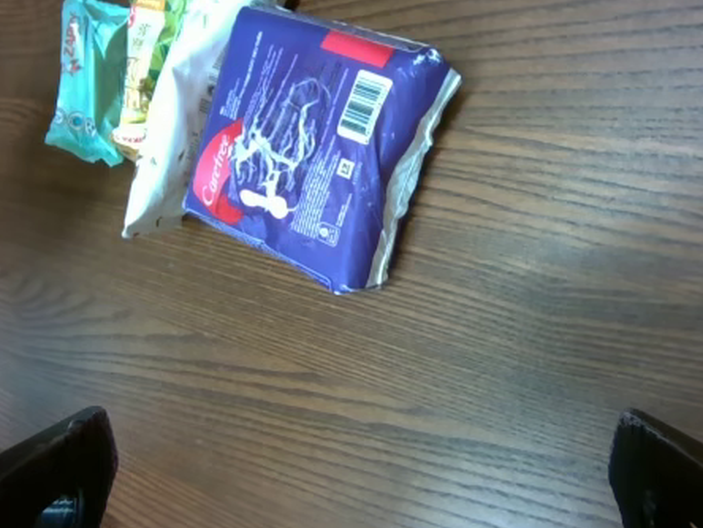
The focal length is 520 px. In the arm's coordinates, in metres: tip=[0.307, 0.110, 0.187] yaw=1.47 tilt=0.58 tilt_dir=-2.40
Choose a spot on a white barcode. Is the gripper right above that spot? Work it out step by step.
White barcode: at (372, 86)
Spot straight below the gripper: (524, 296)
Offset right in the picture ~ -0.063 m
Offset up in the picture ~ 0.103 m
Picture right, in the arm's axes = (cos(yaw), sin(yaw)) = (cos(1.47), sin(1.47)) = (0.101, 0.995)
Picture up, in the arm's axes = (-sin(yaw), cos(yaw)) = (-0.995, 0.101)
Move = offset right * picture right + offset up * picture up = -0.063 * (0.101, 0.995) + 0.103 * (-0.995, 0.101) = (-0.109, -0.052) m
Goal = tip + move = (0.307, 0.110) + (-0.109, -0.052) = (0.198, 0.058) m
Length of the move = sqrt((-0.109)**2 + (-0.052)**2) = 0.121 m
Lined up (within 0.02 m)? 0.121 >= 0.02, so no
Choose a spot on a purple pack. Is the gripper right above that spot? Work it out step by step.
Purple pack: at (334, 91)
Spot straight below the gripper: (524, 296)
Offset right in the picture ~ -0.084 m
Offset up in the picture ~ 0.103 m
Picture right, in the arm's axes = (cos(yaw), sin(yaw)) = (cos(1.47), sin(1.47)) = (0.101, 0.995)
Picture up, in the arm's axes = (-sin(yaw), cos(yaw)) = (-0.995, 0.101)
Move = offset right * picture right + offset up * picture up = -0.084 * (0.101, 0.995) + 0.103 * (-0.995, 0.101) = (-0.111, -0.073) m
Goal = tip + move = (0.307, 0.110) + (-0.111, -0.073) = (0.196, 0.037) m
Length of the move = sqrt((-0.111)**2 + (-0.073)**2) = 0.133 m
Lined up (within 0.02 m)? 0.133 >= 0.02, so no
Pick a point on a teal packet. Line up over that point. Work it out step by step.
Teal packet: at (95, 21)
Spot straight below the gripper: (524, 296)
Offset right in the picture ~ -0.296 m
Offset up in the picture ~ 0.182 m
Picture right, in the arm's axes = (cos(yaw), sin(yaw)) = (cos(1.47), sin(1.47)) = (0.101, 0.995)
Picture up, in the arm's axes = (-sin(yaw), cos(yaw)) = (-0.995, 0.101)
Move = offset right * picture right + offset up * picture up = -0.296 * (0.101, 0.995) + 0.182 * (-0.995, 0.101) = (-0.211, -0.276) m
Goal = tip + move = (0.307, 0.110) + (-0.211, -0.276) = (0.096, -0.166) m
Length of the move = sqrt((-0.211)**2 + (-0.276)**2) = 0.347 m
Lined up already (within 0.02 m)? 0.347 >= 0.02, so no
